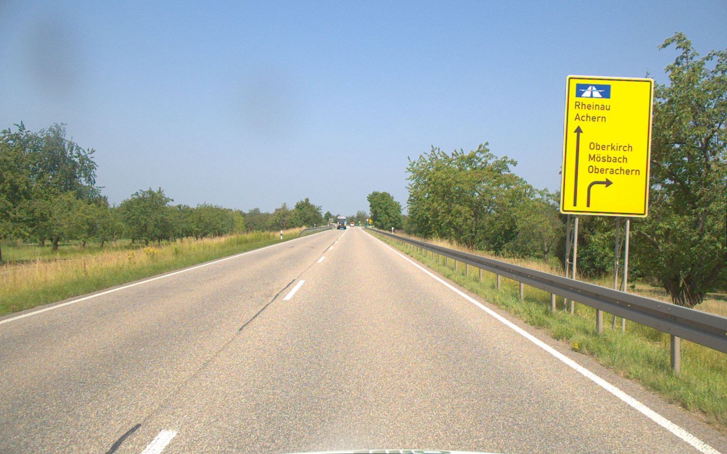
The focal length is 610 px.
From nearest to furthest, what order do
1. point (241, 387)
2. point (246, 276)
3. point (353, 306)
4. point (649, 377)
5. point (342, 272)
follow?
point (241, 387) < point (649, 377) < point (353, 306) < point (246, 276) < point (342, 272)

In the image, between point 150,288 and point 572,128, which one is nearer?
point 572,128

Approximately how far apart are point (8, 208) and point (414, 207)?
105 ft

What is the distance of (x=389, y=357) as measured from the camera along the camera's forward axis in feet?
23.6

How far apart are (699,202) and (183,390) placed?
11.5m

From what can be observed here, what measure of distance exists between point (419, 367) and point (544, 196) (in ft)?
113

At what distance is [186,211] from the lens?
258 feet

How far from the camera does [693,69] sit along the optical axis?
1404 centimetres

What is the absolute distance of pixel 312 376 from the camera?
6.34 metres

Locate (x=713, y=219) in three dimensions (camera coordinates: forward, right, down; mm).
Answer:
(12090, 6810, -76)

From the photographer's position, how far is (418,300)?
1261 centimetres

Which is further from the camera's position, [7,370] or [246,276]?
[246,276]

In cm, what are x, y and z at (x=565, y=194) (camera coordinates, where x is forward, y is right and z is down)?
(1227, 393, -55)

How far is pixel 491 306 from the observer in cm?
1186

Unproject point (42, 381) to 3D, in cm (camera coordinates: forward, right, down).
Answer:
(591, -316, 146)

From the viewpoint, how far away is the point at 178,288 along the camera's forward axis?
1419 cm

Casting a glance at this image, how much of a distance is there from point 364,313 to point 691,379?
565cm

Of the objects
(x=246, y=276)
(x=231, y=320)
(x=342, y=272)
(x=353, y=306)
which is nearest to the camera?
(x=231, y=320)

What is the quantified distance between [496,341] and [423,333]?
1.06 m

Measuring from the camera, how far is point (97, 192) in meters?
72.0

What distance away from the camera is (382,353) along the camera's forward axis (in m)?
7.40

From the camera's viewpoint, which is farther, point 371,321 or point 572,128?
point 572,128

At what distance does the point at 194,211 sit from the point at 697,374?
7754cm
